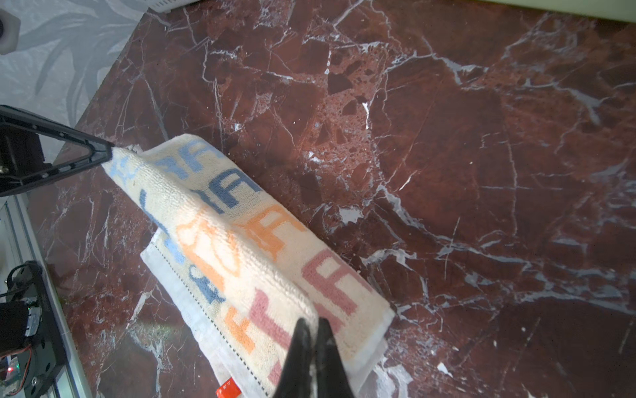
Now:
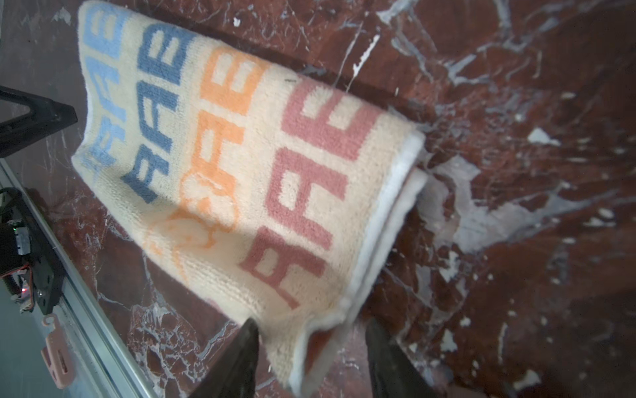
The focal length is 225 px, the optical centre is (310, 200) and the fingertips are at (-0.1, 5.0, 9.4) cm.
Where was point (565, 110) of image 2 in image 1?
[454, 357]
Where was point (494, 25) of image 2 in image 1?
[420, 293]
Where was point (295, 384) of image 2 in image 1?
out of view
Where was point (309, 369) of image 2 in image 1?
out of view
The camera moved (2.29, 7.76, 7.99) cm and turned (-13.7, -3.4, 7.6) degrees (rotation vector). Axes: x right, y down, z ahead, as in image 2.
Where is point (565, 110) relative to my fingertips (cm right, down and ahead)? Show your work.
In image 1: (454, 357)
Lens distortion: small, but non-square pixels can throw off triangulation
Depth: about 8.2 cm
Right of the camera: about 9.4 cm
Down from the camera: about -3.1 cm
From the fingertips = (right, down, depth) - fingertips = (9.4, -3.1, 8.2) - (-0.1, 5.0, 9.4) = (9.5, -8.1, -1.2) cm
Between the fingers? no
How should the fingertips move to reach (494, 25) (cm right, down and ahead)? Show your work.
In image 1: (420, 293)
Lens distortion: small, but non-square pixels can throw off triangulation
Depth: about 9.0 cm
Right of the camera: about 7.4 cm
Down from the camera: about -6.6 cm
From the fingertips = (right, down, depth) - fingertips = (7.4, -6.6, 9.0) - (-0.1, 5.0, 9.4) = (7.5, -11.6, -0.4) cm
Between the fingers? no
